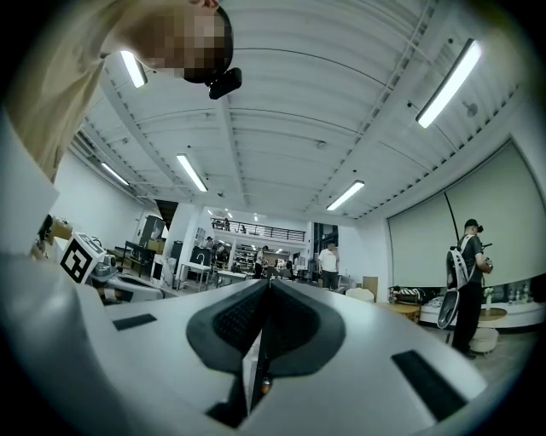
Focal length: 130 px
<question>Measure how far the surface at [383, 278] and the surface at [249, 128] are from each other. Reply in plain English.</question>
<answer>Measured point to point, the surface at [383, 278] and the surface at [249, 128] are 14.7 ft apart.</answer>
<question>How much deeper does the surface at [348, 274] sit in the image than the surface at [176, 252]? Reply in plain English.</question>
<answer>Taking the surface at [176, 252] as the reference, the surface at [348, 274] is farther away by 1.8 ft.</answer>
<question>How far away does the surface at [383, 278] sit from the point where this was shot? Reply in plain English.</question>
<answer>Looking through the camera, the surface at [383, 278] is about 8.4 ft away.</answer>
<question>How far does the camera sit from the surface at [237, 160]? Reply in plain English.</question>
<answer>The image puts the surface at [237, 160] at a depth of 7.2 ft.</answer>
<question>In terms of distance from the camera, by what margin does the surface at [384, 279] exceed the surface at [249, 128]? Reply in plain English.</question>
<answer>The depth gap between the surface at [249, 128] and the farther surface at [384, 279] is 3.0 ft.</answer>
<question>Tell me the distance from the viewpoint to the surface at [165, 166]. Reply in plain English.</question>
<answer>Relative to the camera, the surface at [165, 166] sits at a depth of 8.0 ft.</answer>
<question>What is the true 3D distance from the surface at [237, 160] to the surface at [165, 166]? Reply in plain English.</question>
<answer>The surface at [237, 160] and the surface at [165, 166] are 6.4 ft apart.</answer>
